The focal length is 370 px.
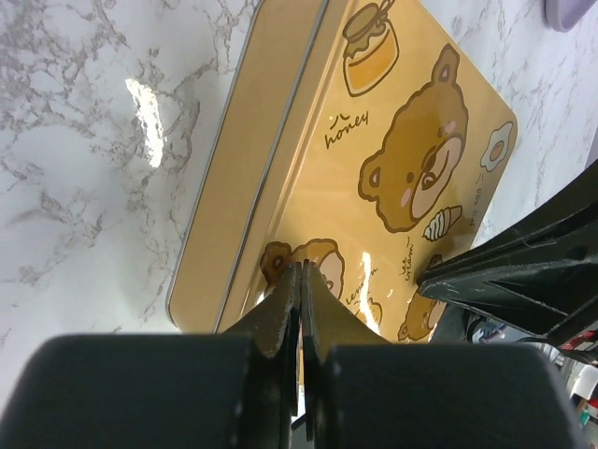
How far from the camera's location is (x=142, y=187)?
6.29 inches

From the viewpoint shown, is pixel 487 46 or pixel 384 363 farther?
pixel 487 46

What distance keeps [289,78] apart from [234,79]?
0.140 feet

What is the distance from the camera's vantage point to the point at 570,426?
0.030 m

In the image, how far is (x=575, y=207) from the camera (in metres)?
0.189

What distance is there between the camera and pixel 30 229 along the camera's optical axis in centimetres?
13.8

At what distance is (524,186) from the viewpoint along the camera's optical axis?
45.1cm

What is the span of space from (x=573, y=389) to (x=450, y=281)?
4.617ft

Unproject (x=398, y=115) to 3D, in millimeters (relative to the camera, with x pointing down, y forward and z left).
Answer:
(-48, 158, -41)

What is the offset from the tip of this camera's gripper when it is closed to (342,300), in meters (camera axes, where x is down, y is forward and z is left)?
(0.018, 0.030, -0.020)

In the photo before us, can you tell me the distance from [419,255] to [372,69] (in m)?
0.114

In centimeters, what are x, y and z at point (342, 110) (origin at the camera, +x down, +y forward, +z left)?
(-4.3, 13.7, -1.4)

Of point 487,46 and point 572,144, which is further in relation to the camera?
point 572,144

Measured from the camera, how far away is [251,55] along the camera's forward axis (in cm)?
16.0

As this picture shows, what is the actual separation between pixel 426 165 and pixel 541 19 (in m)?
0.271

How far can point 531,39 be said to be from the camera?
1.100 feet

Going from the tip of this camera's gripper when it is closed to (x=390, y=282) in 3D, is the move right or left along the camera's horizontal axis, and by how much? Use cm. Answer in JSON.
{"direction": "right", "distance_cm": 4.9}

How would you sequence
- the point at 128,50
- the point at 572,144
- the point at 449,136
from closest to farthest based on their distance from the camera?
the point at 128,50
the point at 449,136
the point at 572,144

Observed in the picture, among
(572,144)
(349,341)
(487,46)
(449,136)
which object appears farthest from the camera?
(572,144)

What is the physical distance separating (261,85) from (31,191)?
9.7cm

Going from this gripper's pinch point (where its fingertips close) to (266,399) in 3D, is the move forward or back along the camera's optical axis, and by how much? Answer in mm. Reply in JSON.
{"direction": "back", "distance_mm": 97}

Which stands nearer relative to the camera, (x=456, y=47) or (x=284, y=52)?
(x=284, y=52)

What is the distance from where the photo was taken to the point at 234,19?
0.524 ft

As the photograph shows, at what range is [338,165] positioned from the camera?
5.72 inches

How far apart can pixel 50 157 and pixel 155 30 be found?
0.207 ft

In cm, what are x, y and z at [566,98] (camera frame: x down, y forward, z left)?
(-15.5, 44.1, -32.0)

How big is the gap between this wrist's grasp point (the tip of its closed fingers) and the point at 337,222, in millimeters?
27
